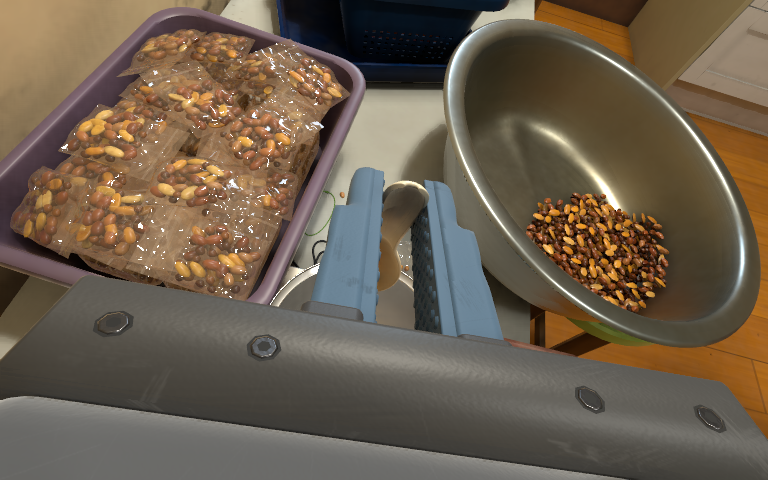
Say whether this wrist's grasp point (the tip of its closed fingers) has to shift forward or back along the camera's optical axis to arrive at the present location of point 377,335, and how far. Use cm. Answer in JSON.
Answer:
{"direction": "back", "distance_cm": 8.7}

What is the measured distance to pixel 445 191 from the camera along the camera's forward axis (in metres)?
0.141

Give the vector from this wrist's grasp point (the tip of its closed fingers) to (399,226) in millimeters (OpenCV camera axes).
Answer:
(1, 10, 10)

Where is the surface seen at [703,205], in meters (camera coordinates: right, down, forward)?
(0.422, -0.046, 0.541)

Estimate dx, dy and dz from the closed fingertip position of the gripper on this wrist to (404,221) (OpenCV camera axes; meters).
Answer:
(0.002, 0.009, 0.001)

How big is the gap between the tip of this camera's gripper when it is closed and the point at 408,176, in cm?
40.9

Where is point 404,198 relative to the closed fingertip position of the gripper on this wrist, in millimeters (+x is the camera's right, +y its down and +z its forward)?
(2, 2, -18)

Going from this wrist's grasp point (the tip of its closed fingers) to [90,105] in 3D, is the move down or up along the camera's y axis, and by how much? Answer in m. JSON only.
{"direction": "up", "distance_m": 0.112}

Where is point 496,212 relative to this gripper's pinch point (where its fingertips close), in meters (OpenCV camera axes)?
(0.093, -0.008, 0.204)

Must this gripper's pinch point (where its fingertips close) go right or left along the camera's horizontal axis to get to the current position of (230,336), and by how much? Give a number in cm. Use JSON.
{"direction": "left", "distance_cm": 2.7}

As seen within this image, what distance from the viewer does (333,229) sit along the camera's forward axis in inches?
4.28

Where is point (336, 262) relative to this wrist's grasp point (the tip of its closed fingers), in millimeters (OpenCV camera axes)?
(-17, 21, -54)

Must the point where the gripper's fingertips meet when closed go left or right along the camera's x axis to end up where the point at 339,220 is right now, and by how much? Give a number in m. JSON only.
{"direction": "left", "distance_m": 0.017}

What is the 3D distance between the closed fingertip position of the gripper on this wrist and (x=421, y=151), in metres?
0.446

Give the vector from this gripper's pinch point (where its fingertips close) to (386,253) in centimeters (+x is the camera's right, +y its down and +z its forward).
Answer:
(-0.4, 2.4, 9.2)

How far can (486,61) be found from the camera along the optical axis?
502 millimetres

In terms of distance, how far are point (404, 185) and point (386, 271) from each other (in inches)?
5.66

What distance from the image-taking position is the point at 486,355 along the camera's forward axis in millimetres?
67
